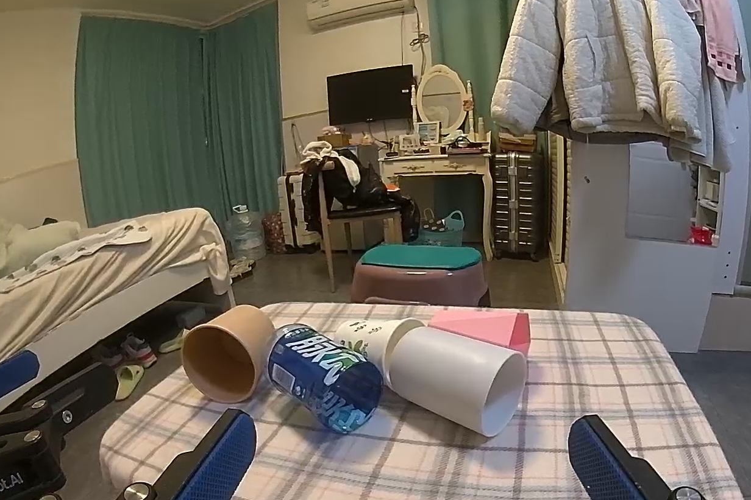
> Is the white cup @ (470, 381) more than 5 cm wide, edge to edge? Write 1 for yes and 0 for no.
1
> Length of the white cup @ (470, 381)?
Looks like 11.8 cm.
> Not the pixel distance, the real one: how far is the brown paper cup @ (223, 357) from the pink box @ (507, 329)?
They're about 31.6 cm apart.
> Please compare the white cup @ (470, 381) and the brown paper cup @ (223, 357) and say which is nearer to the camera.
Looks like the white cup.
> So how far away from us is the pink box in this picture?
About 34.1 cm from the camera.
